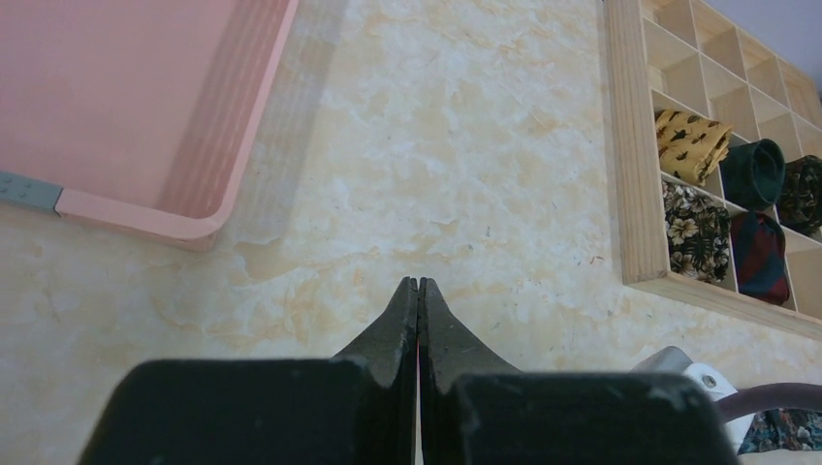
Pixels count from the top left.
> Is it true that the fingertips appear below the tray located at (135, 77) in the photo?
Yes.
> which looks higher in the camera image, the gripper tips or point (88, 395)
In the camera image, the gripper tips appear higher than point (88, 395).
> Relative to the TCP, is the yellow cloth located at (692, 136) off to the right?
yes
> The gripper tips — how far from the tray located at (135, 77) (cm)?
25.6 cm from the fingertips.
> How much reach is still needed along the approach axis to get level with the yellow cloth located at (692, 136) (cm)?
29.1 cm ahead.
